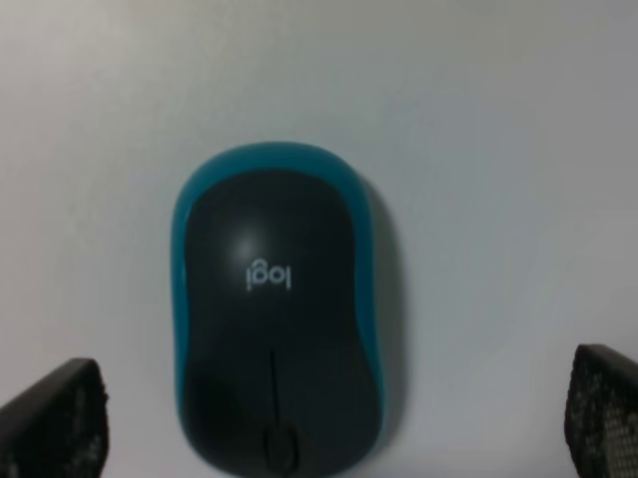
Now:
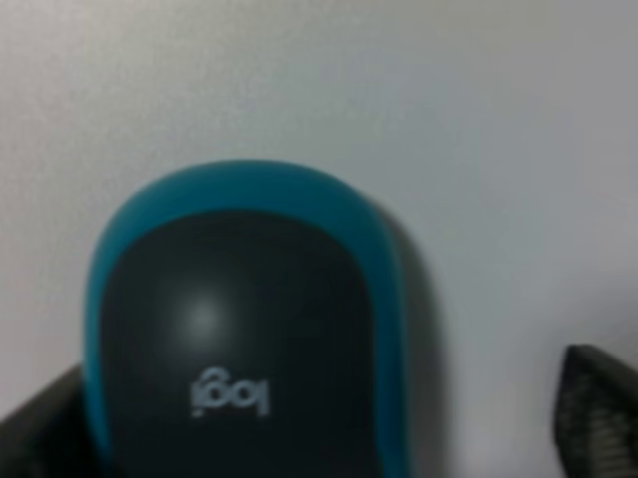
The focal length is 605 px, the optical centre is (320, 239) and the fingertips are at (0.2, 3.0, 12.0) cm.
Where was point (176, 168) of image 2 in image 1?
[226, 149]
